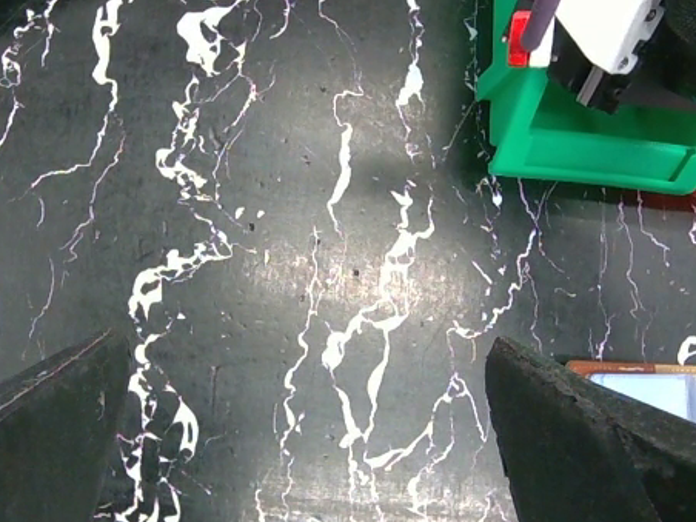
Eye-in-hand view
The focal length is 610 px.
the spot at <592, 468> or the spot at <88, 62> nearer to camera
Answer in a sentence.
The nearer to the camera, of the spot at <592, 468> and the spot at <88, 62>, is the spot at <592, 468>.
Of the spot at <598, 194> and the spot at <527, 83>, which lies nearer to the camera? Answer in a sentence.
Looking at the spot at <598, 194> and the spot at <527, 83>, the camera sits closer to the spot at <527, 83>.
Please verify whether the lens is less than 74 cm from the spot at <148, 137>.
yep
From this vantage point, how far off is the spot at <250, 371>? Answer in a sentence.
The distance between the camera and the spot at <250, 371> comes out to 32.1 cm.
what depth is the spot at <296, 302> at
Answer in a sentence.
The spot at <296, 302> lies at roughly 33.1 cm from the camera.
